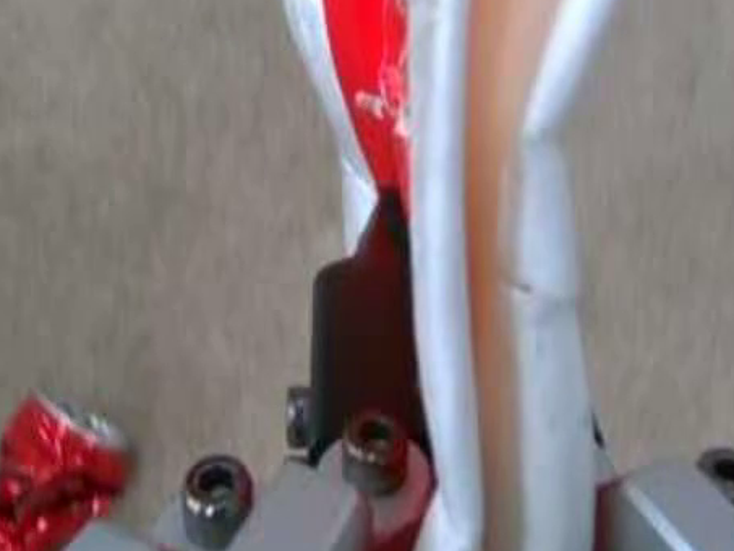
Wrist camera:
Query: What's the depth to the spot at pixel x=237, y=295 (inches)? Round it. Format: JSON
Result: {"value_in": 18}
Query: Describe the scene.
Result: A gripper with grey and black parts and dark bolts is close to a tall, blurry object with white edges and red and orange-tan areas. A crumpled, shiny red can lies at the lower left. The background is a plain beige-grey surface.
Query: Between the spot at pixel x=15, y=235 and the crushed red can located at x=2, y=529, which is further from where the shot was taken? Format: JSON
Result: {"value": "spot at pixel x=15, y=235"}
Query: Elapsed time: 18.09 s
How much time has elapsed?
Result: 18.09 s
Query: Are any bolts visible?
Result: Yes, several
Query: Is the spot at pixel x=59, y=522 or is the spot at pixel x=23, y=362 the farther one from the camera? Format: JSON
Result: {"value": "spot at pixel x=23, y=362"}
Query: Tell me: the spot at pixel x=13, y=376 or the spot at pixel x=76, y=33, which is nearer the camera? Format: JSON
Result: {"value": "spot at pixel x=13, y=376"}
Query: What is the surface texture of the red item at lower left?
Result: Crumpled and shiny
